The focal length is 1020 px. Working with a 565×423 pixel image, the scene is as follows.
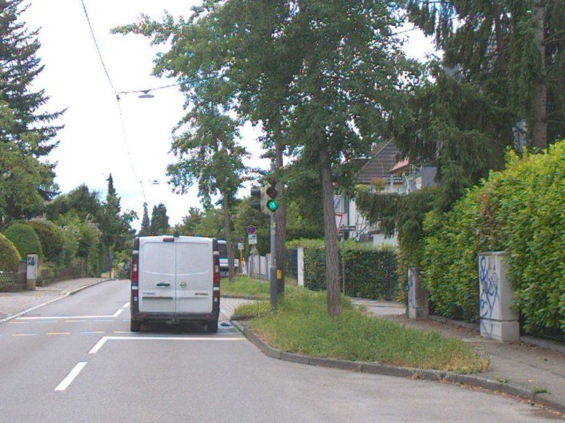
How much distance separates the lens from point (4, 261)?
4607 cm

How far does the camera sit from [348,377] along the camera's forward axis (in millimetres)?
13147

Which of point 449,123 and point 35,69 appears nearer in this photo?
point 449,123

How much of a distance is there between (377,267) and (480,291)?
64.0 ft

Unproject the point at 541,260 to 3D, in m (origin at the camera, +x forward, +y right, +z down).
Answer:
(15.94, 3.92, 0.71)

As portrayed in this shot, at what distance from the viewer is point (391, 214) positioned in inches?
966

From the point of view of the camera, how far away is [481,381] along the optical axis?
40.4ft

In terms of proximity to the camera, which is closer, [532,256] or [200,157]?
[532,256]

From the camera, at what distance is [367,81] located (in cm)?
1764

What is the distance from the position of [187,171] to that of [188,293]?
76.4 ft

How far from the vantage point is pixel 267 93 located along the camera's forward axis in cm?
1788

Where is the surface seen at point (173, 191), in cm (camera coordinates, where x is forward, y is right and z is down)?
(4314, -464, -80)

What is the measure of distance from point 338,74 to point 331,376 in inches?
228

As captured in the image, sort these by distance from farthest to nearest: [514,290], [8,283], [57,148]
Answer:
[57,148]
[8,283]
[514,290]

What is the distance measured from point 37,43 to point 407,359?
58.8 meters

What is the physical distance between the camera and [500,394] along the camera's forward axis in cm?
1162

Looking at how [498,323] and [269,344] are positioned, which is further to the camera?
[498,323]

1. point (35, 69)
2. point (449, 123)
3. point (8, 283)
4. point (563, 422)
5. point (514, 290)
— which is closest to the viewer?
point (563, 422)

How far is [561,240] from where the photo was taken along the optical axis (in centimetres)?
1511

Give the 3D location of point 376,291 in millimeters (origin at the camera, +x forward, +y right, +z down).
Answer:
(39033, 3538, 2904)

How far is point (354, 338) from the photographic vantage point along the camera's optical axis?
14.6 m

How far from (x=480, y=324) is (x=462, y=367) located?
23.4 feet

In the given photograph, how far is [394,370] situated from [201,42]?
14404mm
